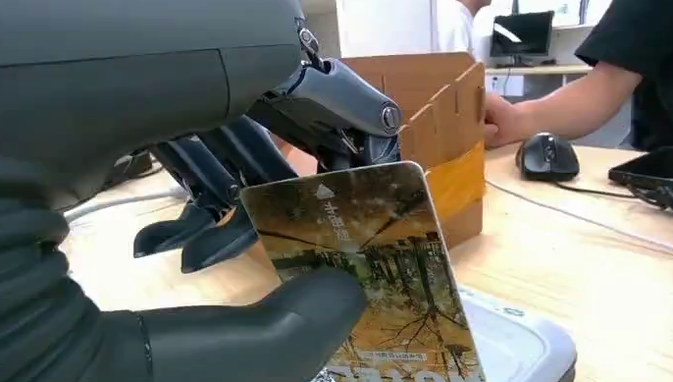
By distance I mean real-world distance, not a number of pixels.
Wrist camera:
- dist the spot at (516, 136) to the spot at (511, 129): 0.7 inches.
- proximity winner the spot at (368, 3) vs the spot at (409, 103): The spot at (409, 103).
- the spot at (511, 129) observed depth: 24.8 inches.
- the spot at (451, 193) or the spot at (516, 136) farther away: The spot at (516, 136).
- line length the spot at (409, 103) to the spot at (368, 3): 13.4 inches.
